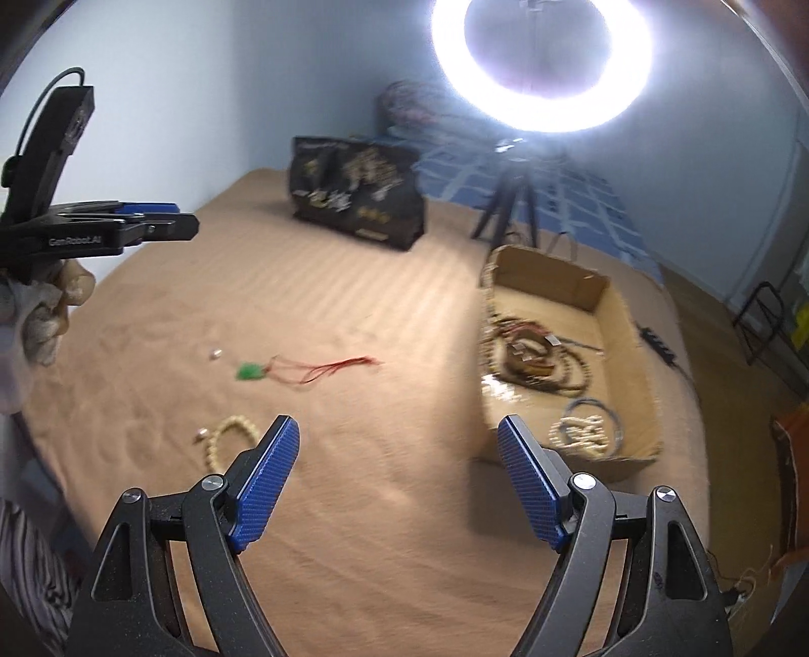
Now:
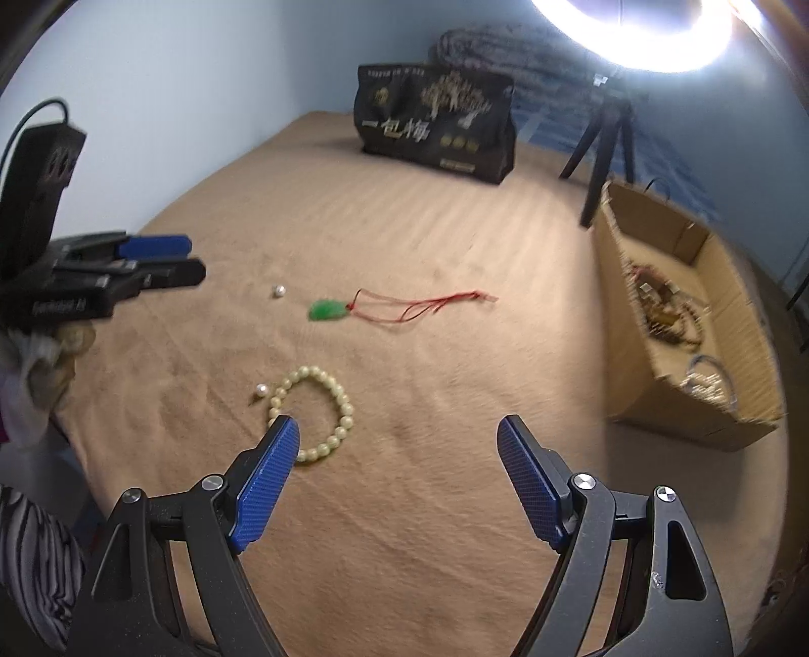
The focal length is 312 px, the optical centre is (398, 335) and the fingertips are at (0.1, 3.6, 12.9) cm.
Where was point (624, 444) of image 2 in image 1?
[488, 479]
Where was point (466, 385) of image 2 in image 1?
[349, 432]
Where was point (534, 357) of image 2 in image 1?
[407, 409]
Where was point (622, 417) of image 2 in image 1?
[480, 458]
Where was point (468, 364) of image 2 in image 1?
[352, 416]
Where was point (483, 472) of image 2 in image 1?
[360, 497]
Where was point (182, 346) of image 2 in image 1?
[142, 394]
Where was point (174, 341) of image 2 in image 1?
[135, 390]
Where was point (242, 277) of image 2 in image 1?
[188, 338]
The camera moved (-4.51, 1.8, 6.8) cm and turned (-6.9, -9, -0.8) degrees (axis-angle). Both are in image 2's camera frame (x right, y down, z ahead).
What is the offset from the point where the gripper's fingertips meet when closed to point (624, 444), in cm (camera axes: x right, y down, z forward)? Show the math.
Match in image 1: (488, 479)
Lens distortion: too large to triangulate
Estimated depth ≈ 16.0 cm
Right of the camera ≈ 15.3 cm
Down from the camera ≈ 7.4 cm
From the fingertips = (right, down, depth) − fingertips = (15.3, 7.4, 16.0) − (0.1, 3.6, 12.9) = (15.2, 3.8, 3.1) cm
Would closing now pinch that exact spot? no
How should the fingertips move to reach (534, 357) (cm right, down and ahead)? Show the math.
Match in image 1: (407, 409)
Lens distortion: too large to triangulate
Estimated depth ≈ 20.5 cm
Right of the camera ≈ 9.6 cm
Down from the camera ≈ 1.5 cm
From the fingertips = (right, down, depth) − fingertips = (9.6, 1.5, 20.5) − (0.1, 3.6, 12.9) = (9.5, -2.1, 7.6) cm
Would closing now pinch that exact spot? no
